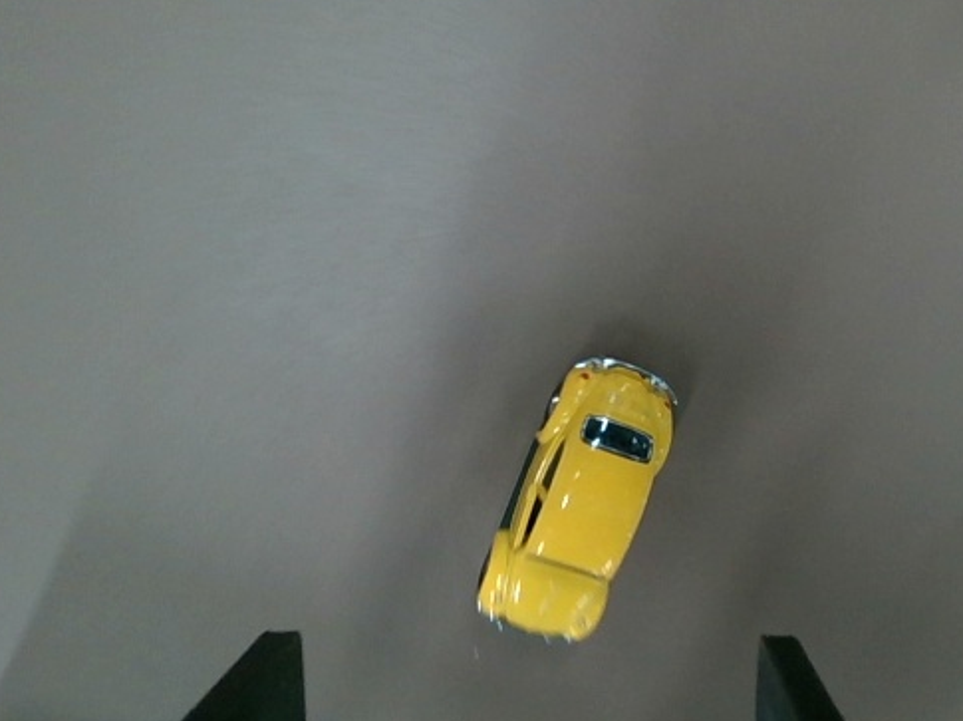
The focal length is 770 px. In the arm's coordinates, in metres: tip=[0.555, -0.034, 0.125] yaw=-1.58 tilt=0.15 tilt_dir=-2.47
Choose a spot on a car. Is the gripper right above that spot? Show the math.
Car: pixel (580, 501)
Going straight down, the gripper lands at: (522, 473)
Offset right in the image ≈ 0.019 m
Offset up in the image ≈ -0.005 m
Image right, in the arm's axes = (cos(yaw), sin(yaw)) = (cos(-1.58), sin(-1.58)) = (-0.009, -1.000)
Image up, in the arm's axes = (-sin(yaw), cos(yaw)) = (1.000, -0.009)
Move = offset right * image right + offset up * image up = 0.019 * (-0.009, -1.000) + (-0.005) * (1.000, -0.009) = (-0.005, -0.019) m
New position = tip + move = (0.555, -0.034) + (-0.005, -0.019) = (0.550, -0.053) m
Length of the move = sqrt((-0.005)^2 + (-0.019)^2) = 0.01965 m
Lined up (within 0.02 m)? 0.01965 < 0.02, so yes
